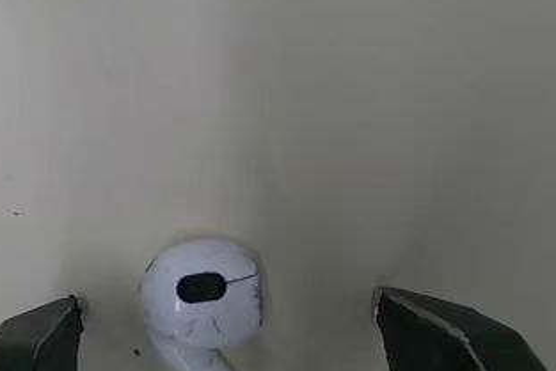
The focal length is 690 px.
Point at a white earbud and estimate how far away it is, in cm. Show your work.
Pixel: (201, 293)
Opposite edges: (150, 335), (251, 335)
Span in pixels = 251 - 150 = 101 px
Real span ≈ 1.4 cm
Distance = focal length × real span / span in pixels = 690 × 1.4 / 101 = 9.6 cm
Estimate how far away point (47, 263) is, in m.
0.10
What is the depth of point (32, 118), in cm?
9.2
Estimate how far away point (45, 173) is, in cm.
9.5
